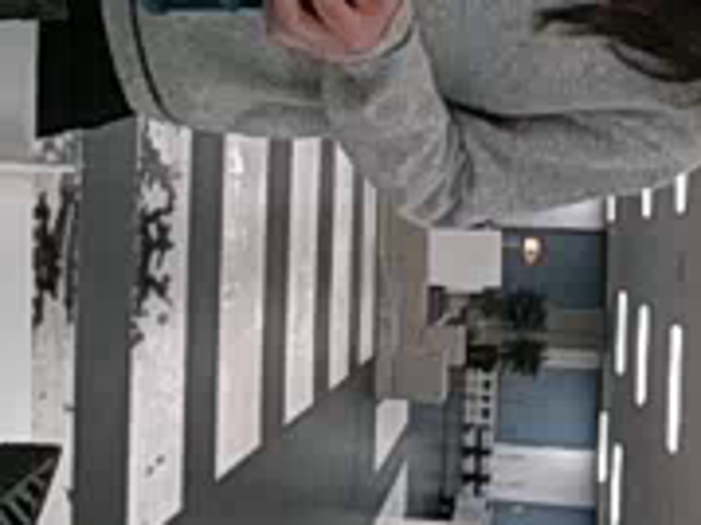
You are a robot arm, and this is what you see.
distance from camera to the point at (659, 287) (m)?
=> ~9.50 meters
distance from camera to the point at (142, 448) (m)?
=> ~2.65 meters
distance from camera to the point at (268, 511) (m)?
=> ~3.99 meters
distance from camera to the point at (248, 381) (m)?
=> ~3.65 meters
distance from camera to the point at (295, 143) (m)?
=> ~4.22 meters
